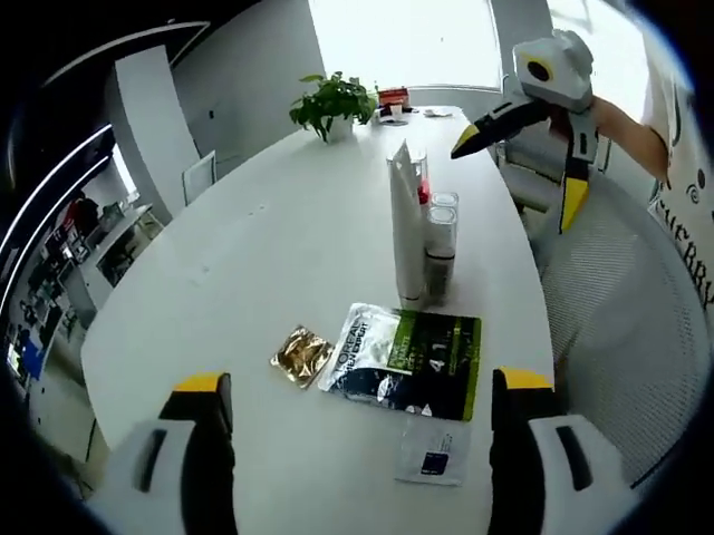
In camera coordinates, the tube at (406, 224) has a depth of 17.9 centimetres.
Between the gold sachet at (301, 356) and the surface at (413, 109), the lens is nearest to the gold sachet at (301, 356).
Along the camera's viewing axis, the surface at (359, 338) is 25.8 centimetres out.
